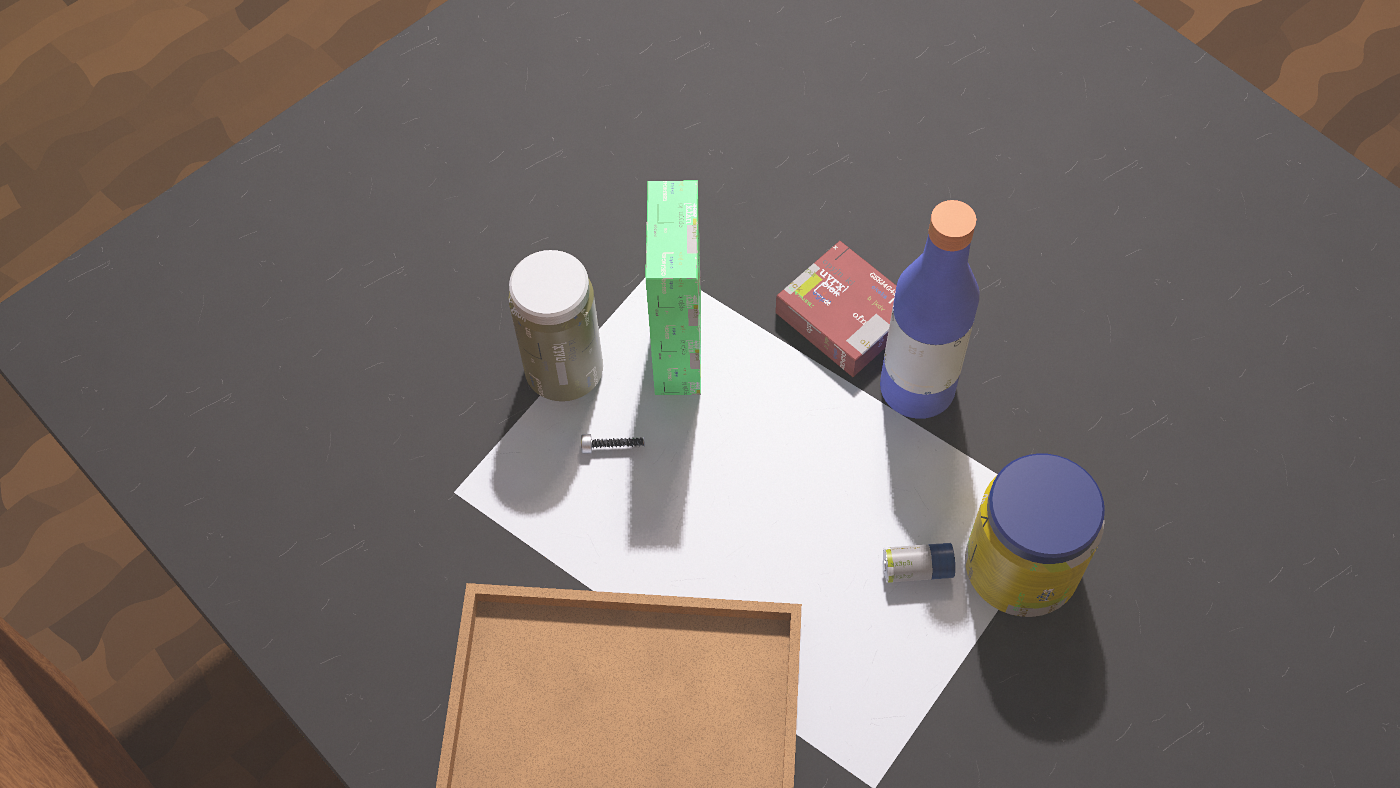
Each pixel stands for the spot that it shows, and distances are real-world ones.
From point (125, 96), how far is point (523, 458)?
125.3cm

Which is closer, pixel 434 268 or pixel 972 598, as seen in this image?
pixel 972 598

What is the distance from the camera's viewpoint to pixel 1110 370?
1.287m

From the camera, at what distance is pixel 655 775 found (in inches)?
44.61

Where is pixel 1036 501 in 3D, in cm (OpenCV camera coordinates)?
(23.2, 7.4, 111.1)

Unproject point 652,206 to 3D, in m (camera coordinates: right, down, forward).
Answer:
(-0.034, -0.135, 1.161)

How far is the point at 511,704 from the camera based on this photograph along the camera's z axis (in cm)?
115.9

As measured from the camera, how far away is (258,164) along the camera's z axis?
4.581 ft

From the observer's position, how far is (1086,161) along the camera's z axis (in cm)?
138.5

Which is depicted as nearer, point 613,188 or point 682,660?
point 682,660

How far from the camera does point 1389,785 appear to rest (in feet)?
3.692

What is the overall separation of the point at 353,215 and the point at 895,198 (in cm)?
46.0

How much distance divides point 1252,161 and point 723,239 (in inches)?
18.09

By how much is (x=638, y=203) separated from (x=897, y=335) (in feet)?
0.967

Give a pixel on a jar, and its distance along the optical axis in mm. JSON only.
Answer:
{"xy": [556, 325], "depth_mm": 1179}

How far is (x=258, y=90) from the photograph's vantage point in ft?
7.297

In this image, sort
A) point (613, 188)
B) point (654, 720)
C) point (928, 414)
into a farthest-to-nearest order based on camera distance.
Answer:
point (613, 188) → point (928, 414) → point (654, 720)

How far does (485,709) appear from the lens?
45.58 inches

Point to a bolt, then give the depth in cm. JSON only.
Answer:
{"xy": [603, 443], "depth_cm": 125.0}
